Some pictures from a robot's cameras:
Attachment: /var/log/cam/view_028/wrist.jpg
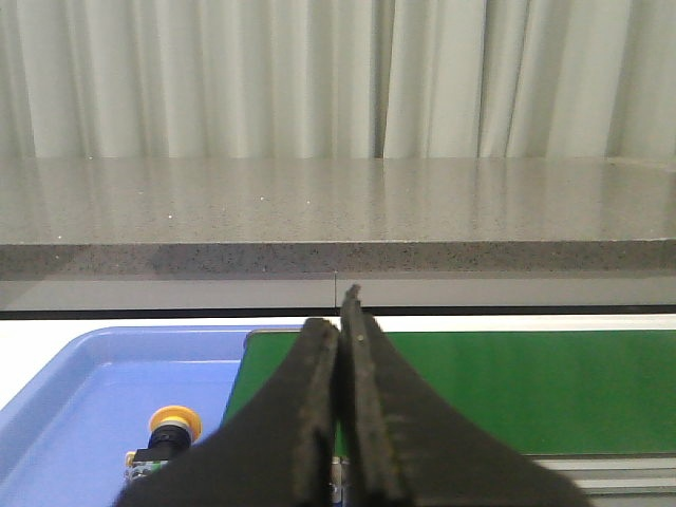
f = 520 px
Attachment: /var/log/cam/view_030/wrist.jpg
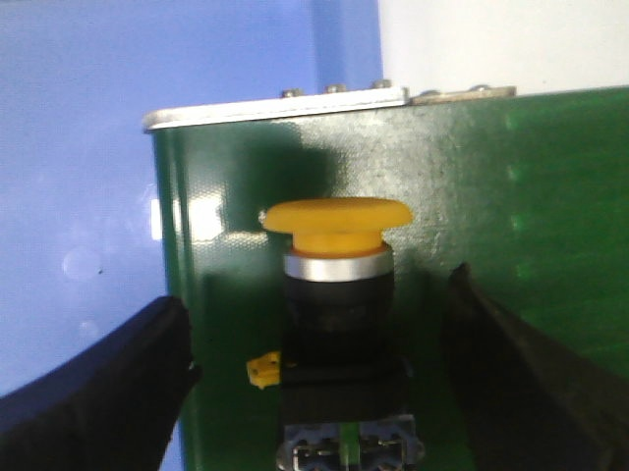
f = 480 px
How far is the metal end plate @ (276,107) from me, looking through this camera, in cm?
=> Approx. 13.2 centimeters
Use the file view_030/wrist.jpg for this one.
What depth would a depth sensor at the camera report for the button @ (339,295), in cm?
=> Approx. 10.8 centimeters
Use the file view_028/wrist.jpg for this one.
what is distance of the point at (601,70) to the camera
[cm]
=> Approx. 110.4 centimeters
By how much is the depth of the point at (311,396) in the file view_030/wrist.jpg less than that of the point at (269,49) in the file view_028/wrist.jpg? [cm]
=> 95.3 centimeters
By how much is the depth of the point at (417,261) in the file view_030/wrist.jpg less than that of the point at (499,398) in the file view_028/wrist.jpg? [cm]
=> 21.5 centimeters
